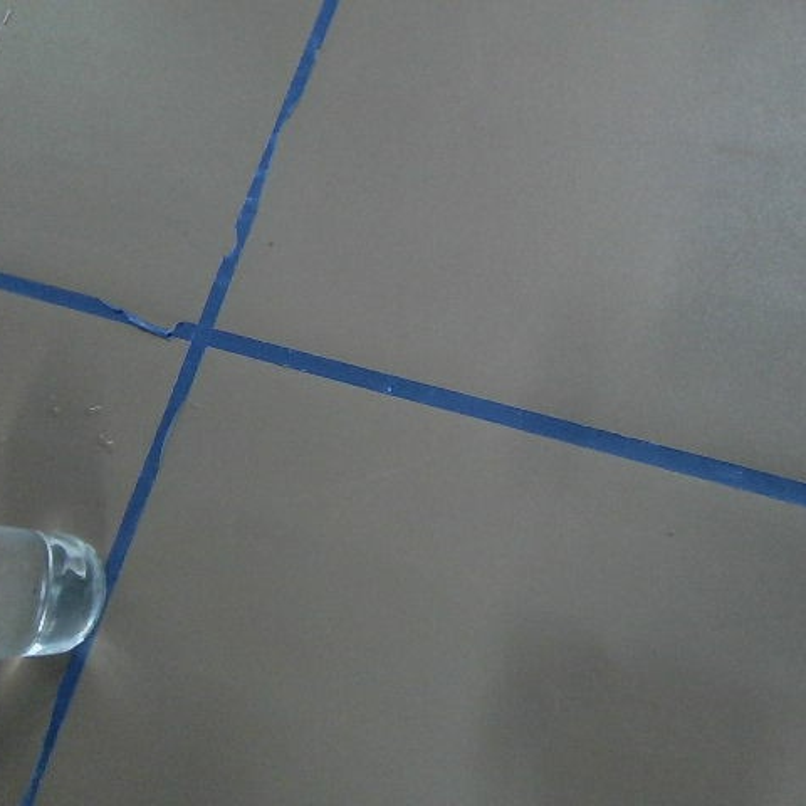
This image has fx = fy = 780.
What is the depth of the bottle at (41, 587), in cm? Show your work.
True size ≈ 5.6 cm
Edges: (41, 533), (41, 654)
Apparent size = 654 - 533 = 121 px
Depth = focal length · true size / apparent size = 780 · 5.6 / 121 = 36.1 cm
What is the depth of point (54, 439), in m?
0.420
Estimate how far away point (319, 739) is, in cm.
35.4
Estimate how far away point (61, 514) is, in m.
0.408
